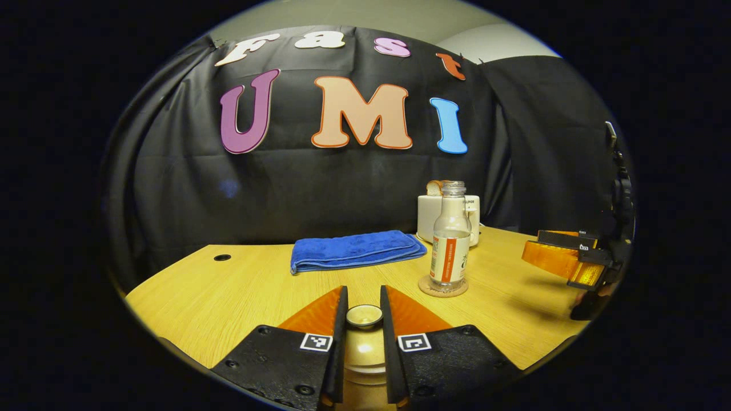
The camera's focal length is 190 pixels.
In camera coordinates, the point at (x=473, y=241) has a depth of 16 inches.
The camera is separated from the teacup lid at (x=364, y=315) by 4 inches.
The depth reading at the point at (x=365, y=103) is 21 inches.
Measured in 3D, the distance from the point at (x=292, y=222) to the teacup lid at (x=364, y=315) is 19 inches.
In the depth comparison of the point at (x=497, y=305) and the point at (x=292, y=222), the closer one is the point at (x=497, y=305).
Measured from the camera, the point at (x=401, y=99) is 22 inches away.
